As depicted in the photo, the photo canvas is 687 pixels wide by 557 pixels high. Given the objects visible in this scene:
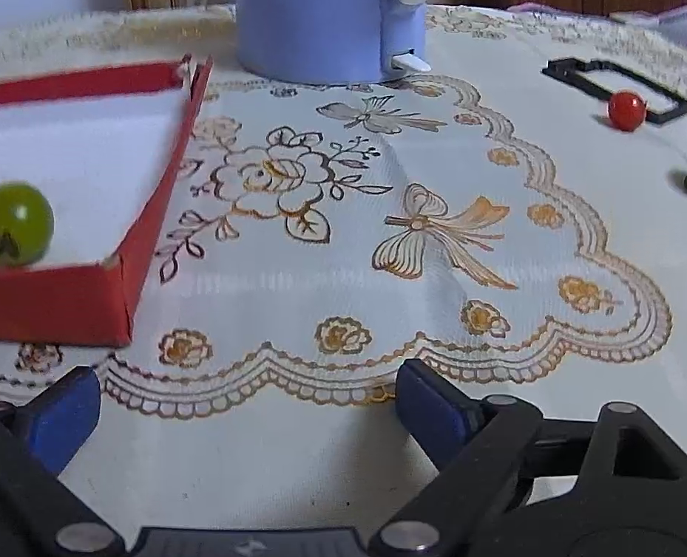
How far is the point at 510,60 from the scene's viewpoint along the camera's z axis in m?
0.432

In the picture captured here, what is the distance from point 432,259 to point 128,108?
0.201 m

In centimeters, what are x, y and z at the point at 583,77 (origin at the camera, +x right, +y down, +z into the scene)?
(19.7, -15.3, 39.4)

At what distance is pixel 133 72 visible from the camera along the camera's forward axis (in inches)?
11.42

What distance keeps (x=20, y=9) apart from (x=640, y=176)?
953 mm

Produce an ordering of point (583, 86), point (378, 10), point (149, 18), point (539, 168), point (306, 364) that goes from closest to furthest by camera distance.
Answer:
point (306, 364), point (539, 168), point (378, 10), point (583, 86), point (149, 18)

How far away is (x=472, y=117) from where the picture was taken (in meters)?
0.329

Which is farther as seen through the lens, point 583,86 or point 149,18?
point 149,18

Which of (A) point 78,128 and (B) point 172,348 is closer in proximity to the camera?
(B) point 172,348

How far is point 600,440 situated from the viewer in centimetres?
8.3

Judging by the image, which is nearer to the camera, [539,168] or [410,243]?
[410,243]

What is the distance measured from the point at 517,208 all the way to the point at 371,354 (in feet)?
0.386

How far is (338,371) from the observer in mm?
173

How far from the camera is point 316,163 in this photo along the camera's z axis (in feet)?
0.896

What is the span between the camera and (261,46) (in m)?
0.365

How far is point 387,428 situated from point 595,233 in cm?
14.7

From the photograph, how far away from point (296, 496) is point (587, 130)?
11.74 inches

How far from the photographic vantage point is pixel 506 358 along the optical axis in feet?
0.588

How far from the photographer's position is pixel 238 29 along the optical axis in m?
0.383

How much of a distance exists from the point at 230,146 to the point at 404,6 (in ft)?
0.509

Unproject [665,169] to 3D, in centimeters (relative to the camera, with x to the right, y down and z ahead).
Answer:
(20.0, -6.1, 29.4)

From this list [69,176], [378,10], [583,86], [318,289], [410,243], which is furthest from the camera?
[583,86]

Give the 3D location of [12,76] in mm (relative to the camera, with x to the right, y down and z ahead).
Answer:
(-283, -176, 395)
